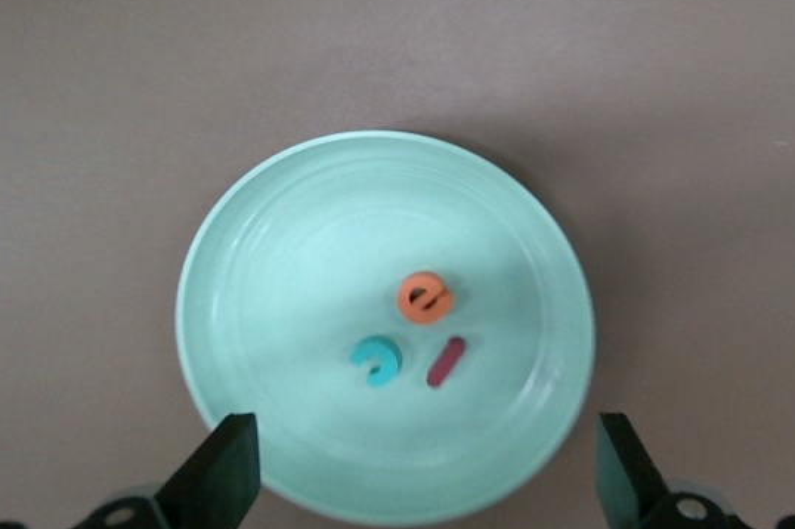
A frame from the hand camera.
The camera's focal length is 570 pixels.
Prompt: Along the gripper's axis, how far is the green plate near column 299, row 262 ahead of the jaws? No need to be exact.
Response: 12 cm more.

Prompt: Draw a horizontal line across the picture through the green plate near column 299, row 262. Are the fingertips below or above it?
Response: In the picture, the fingertips are below the green plate near column 299, row 262.

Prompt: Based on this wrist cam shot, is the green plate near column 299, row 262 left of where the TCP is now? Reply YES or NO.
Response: YES

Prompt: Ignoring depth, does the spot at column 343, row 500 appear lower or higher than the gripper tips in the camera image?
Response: The spot at column 343, row 500 is lower in the camera image.

